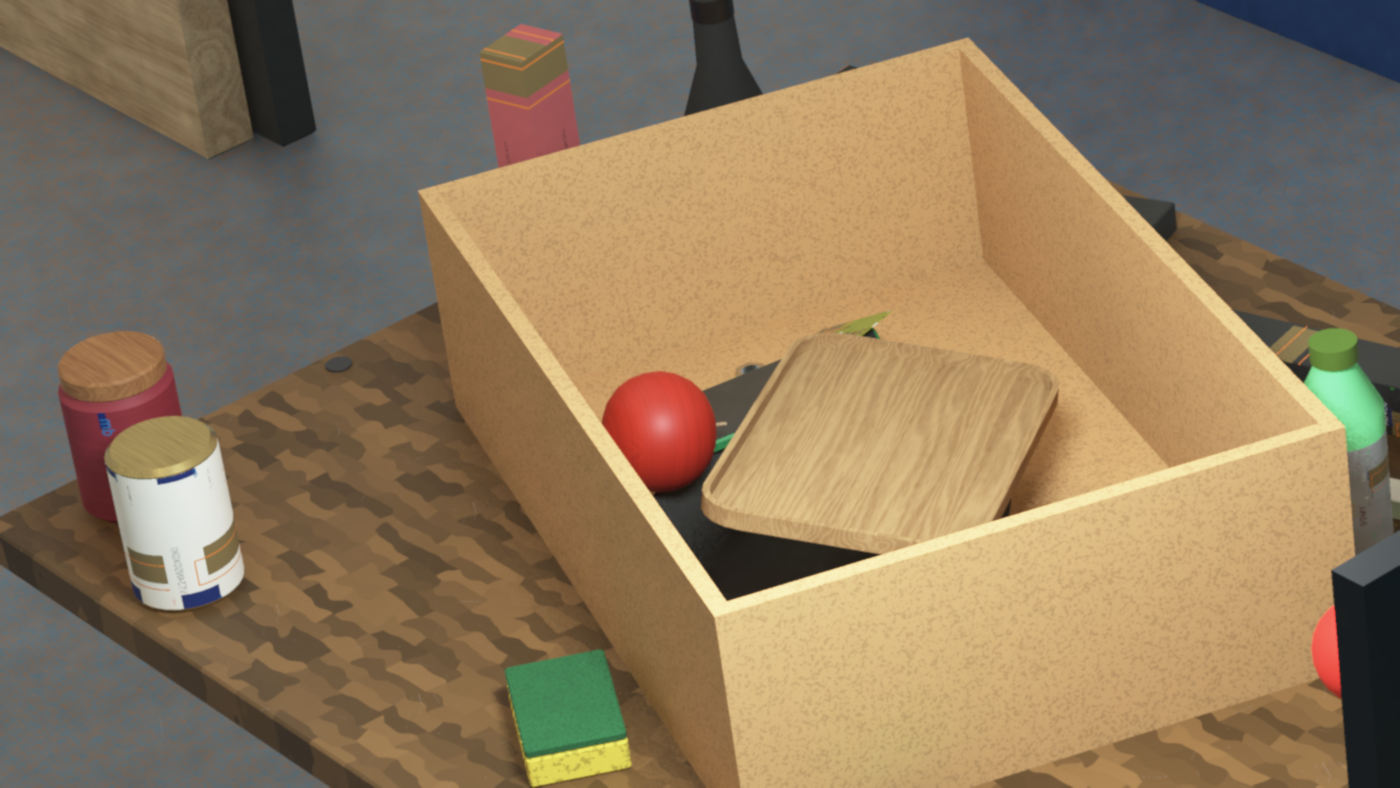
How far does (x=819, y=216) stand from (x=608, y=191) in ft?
0.52

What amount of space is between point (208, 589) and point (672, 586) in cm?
43.3

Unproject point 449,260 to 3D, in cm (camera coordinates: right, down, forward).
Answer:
(-16.6, -8.9, 348.5)

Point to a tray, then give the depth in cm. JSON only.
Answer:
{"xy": [880, 444], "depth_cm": 330.1}

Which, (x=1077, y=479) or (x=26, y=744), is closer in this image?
(x=1077, y=479)

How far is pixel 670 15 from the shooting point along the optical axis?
5870mm

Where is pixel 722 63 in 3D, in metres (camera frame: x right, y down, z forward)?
(0.015, -0.227, 3.596)

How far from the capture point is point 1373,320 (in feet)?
11.64

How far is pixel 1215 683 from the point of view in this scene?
316.6 centimetres

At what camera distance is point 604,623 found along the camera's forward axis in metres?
3.33

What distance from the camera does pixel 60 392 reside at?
3506mm

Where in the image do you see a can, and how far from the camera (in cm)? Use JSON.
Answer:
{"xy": [174, 514], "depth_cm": 338.2}

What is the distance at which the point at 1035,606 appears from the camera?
3095mm

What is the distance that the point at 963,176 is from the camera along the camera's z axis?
3.65 m

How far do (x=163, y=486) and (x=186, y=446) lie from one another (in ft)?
0.11

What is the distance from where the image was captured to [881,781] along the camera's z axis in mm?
3115

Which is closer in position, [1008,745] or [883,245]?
[1008,745]

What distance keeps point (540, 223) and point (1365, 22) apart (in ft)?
7.00

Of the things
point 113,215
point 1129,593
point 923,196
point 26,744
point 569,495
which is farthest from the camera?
point 113,215
